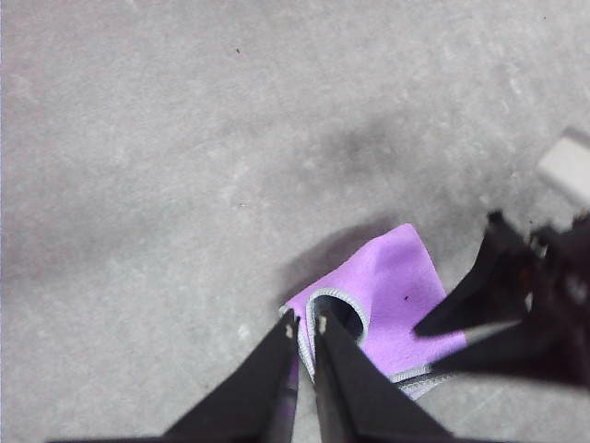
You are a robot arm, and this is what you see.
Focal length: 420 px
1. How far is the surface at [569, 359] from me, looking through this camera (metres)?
around 0.184 m
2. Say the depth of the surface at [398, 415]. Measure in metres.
around 0.073 m
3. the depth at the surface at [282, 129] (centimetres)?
around 35.1 cm
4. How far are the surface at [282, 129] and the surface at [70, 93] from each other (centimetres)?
around 15.9 cm
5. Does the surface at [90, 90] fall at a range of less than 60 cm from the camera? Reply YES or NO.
YES
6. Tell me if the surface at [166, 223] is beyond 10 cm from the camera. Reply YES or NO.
YES
